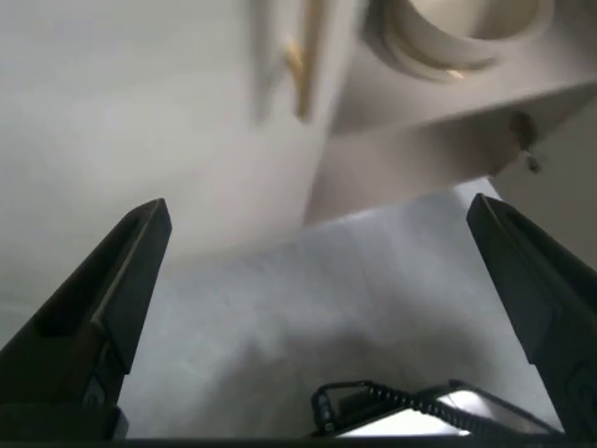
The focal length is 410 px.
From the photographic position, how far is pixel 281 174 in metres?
0.38

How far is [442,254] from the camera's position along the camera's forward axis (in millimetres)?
750

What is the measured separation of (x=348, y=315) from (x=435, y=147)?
319 mm

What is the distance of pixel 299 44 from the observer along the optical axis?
211 millimetres

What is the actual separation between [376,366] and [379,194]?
29.5 centimetres

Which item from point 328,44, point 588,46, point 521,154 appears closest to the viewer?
point 328,44

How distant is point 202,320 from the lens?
2.219ft

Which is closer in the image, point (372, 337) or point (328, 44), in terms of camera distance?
point (328, 44)

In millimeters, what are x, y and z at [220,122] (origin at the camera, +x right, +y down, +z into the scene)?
(-50, -65, 260)

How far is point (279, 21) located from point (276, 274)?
0.55 m

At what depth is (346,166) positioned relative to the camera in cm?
65.3

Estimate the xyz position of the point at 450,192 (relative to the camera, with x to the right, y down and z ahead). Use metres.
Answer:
(0.289, -0.060, 0.780)

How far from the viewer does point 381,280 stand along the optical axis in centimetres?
72.6

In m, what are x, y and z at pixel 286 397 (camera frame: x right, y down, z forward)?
(-0.021, 0.288, 0.667)

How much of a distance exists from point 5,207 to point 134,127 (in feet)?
0.42

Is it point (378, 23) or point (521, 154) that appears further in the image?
point (521, 154)

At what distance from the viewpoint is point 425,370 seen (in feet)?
2.32

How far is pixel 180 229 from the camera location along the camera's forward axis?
45.0 cm

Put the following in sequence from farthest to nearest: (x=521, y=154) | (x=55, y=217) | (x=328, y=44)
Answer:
1. (x=521, y=154)
2. (x=55, y=217)
3. (x=328, y=44)

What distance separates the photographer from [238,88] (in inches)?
9.08

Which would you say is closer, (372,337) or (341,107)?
(341,107)

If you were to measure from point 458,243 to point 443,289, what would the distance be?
0.09 m

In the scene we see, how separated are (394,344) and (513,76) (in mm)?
464
